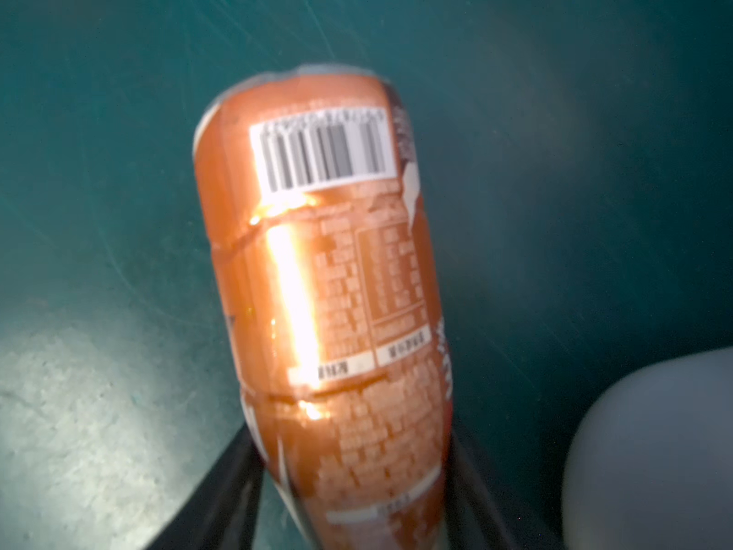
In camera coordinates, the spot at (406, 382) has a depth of 7.1 cm.
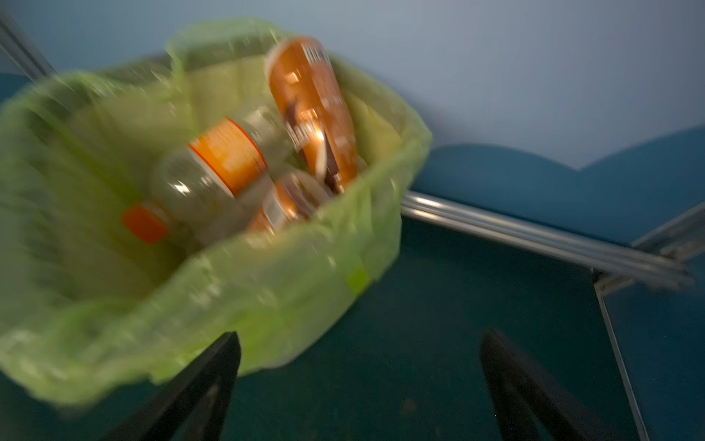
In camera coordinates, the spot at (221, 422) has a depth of 8.5 cm.
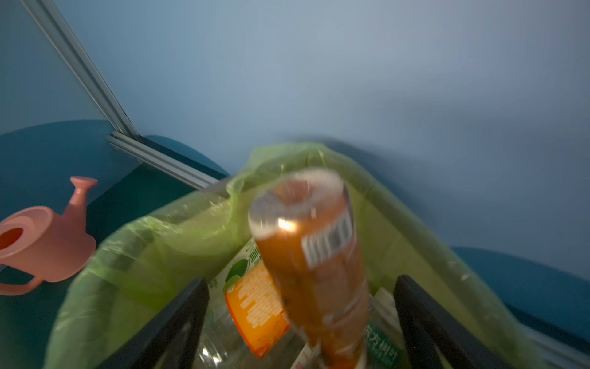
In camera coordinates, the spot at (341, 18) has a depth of 19.0 cm.
